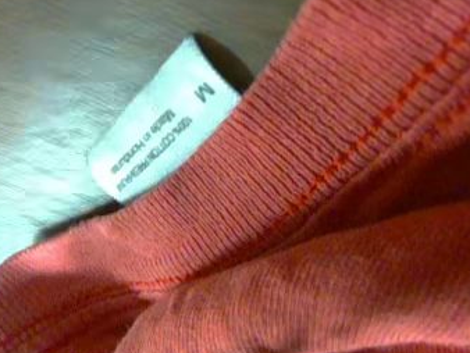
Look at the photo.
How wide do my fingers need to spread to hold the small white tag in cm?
1.3 centimetres or so.

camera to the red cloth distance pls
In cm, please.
I'd estimate 6.8 centimetres.

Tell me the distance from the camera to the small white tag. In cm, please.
Looks like 7.3 centimetres.

